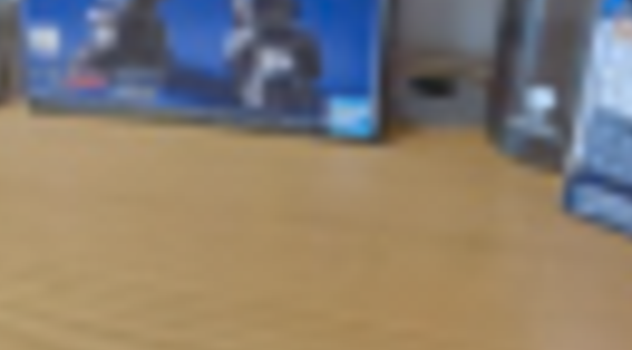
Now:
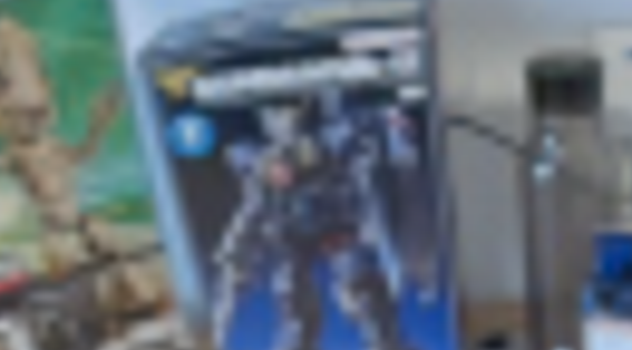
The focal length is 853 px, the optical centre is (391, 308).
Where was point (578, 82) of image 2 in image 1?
out of view
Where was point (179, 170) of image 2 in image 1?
out of view
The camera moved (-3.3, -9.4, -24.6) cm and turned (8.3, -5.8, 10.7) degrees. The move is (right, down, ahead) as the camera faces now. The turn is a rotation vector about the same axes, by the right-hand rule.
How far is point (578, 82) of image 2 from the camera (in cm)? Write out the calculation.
In image 1: out of view, so can't triangulate
Estimated depth: about 54.9 cm
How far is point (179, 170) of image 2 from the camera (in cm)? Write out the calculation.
In image 1: out of view, so can't triangulate
Estimated depth: about 57.3 cm
